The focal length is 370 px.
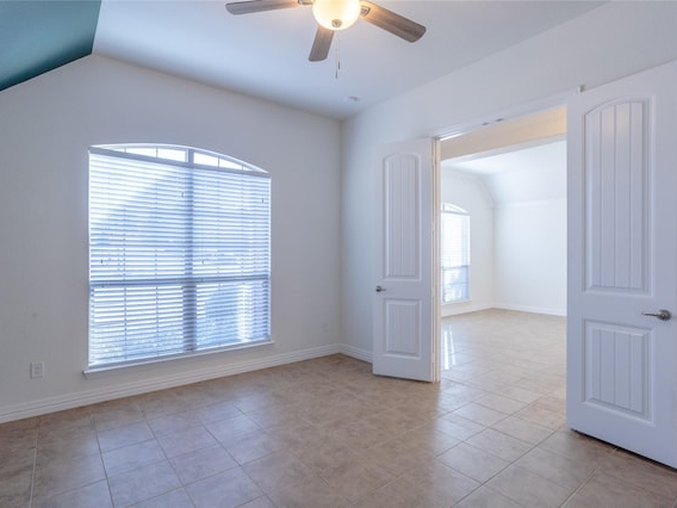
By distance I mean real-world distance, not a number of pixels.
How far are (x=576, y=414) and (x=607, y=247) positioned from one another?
1185 millimetres

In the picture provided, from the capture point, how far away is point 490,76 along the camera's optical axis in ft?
10.5

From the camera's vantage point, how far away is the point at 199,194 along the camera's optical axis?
3626 millimetres

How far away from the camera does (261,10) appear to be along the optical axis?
1967mm

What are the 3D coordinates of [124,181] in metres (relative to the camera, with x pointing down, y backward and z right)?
(-0.64, -3.22, -1.92)

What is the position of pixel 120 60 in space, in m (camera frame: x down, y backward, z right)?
(-1.70, -3.16, -1.91)

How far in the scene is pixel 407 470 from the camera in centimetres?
215

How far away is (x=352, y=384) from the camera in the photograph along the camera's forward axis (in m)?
3.58

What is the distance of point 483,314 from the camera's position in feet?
25.5

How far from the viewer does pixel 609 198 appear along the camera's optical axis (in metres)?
2.43

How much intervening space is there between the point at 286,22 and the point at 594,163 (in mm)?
2365

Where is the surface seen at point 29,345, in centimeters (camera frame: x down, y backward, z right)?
(72, -280, -243)

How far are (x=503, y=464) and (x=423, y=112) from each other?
3106mm

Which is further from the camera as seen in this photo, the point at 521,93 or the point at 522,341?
the point at 522,341

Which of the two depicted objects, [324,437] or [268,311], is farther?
[268,311]

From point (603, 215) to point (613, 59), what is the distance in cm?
107

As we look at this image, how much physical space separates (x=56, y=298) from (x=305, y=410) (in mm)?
2226

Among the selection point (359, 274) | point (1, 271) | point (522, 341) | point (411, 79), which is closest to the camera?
point (1, 271)

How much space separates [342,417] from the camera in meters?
2.85

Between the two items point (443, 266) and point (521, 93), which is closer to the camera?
point (521, 93)

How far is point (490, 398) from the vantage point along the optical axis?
3254 mm

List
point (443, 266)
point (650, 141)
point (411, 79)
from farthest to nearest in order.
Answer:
point (443, 266) → point (411, 79) → point (650, 141)

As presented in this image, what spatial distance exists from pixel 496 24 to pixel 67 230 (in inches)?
147
